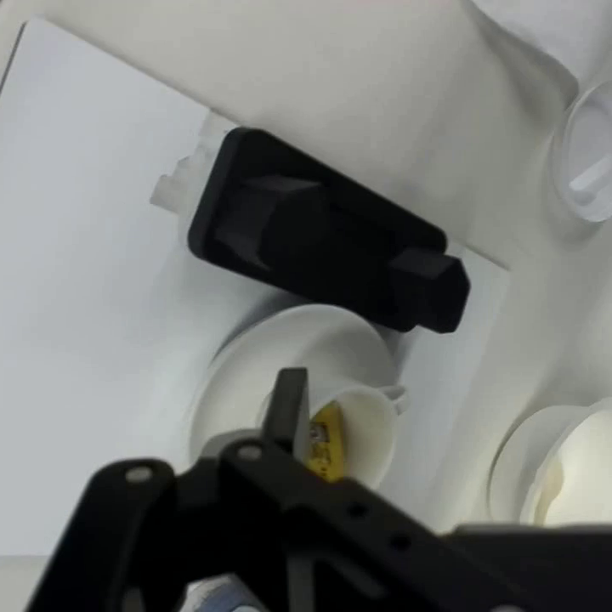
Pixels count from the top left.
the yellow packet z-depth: 294 millimeters
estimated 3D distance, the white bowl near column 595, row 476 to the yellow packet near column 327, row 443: 301 millimeters
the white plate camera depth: 304 millimeters
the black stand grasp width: 61 millimeters
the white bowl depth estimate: 503 millimeters
